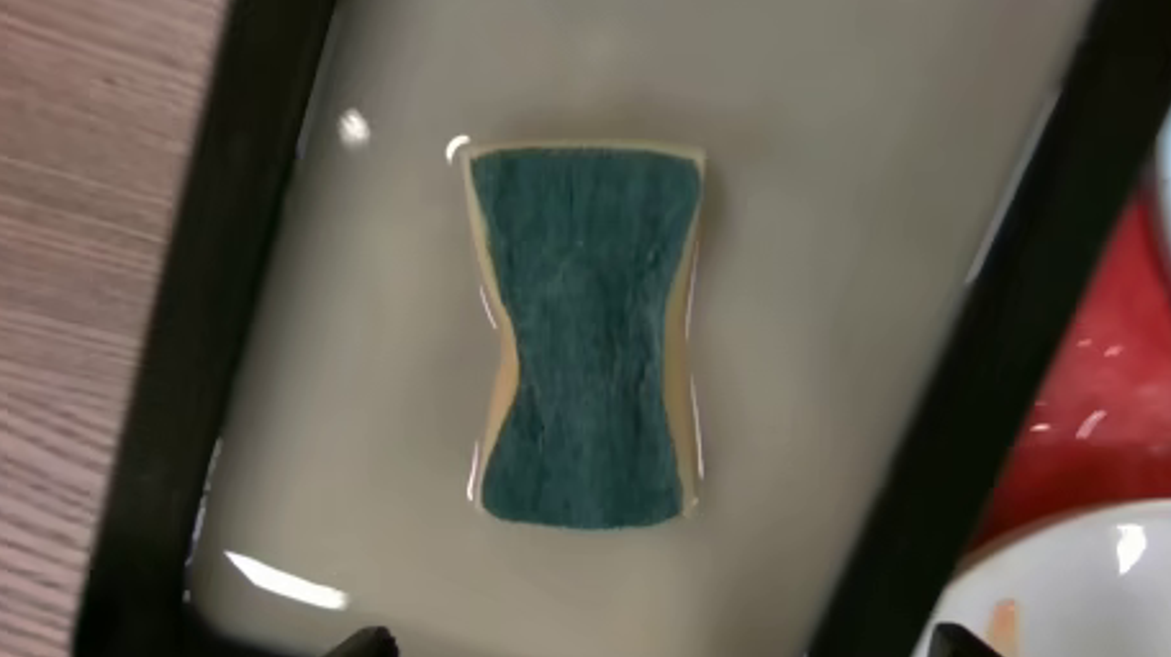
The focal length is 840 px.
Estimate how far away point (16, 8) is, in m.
0.19
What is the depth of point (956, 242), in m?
0.22
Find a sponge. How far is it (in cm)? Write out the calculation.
Location: (581, 206)
Edge pixels: (582, 145), (582, 527)
Apparent size = 527 - 145 = 382 px
True size ~ 8.8 cm
Depth = focal length * true size / apparent size = 840 * 8.8 / 382 = 19.4 cm
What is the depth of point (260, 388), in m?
0.21
